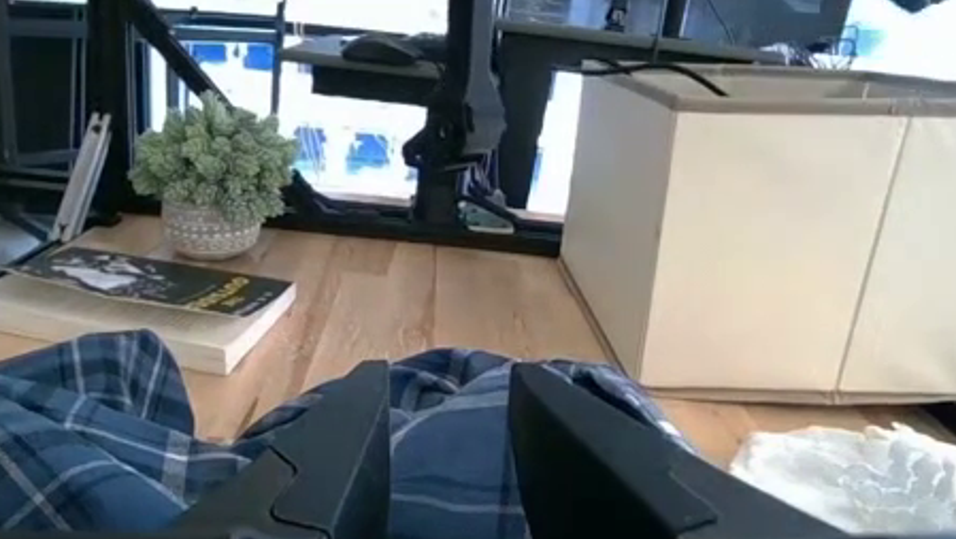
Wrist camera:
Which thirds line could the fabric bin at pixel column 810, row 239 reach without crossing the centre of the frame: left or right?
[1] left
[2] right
[2] right
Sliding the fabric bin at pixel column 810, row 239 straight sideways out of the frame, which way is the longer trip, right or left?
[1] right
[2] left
[2] left
